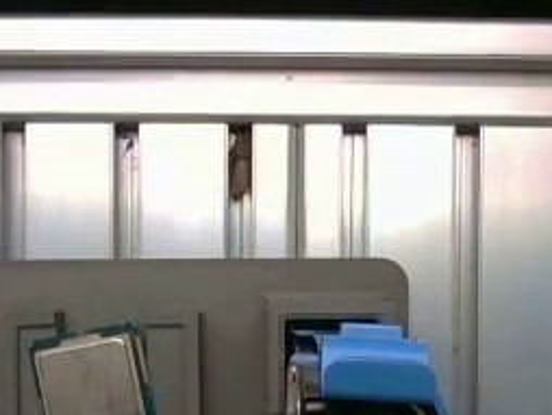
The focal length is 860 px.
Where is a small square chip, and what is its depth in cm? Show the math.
Position in the image: (92, 372)
Edges: (40, 397), (147, 378)
Span in the image = sqrt((147 - 40)^2 + (397 - 378)^2) = 109 px
Actual span ≈ 3.6 cm
Depth = focal length * actual span / span in the image = 860 * 3.6 / 109 = 28.4 cm
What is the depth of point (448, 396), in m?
0.306
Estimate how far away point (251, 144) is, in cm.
30.4
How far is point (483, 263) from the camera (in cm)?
30.5
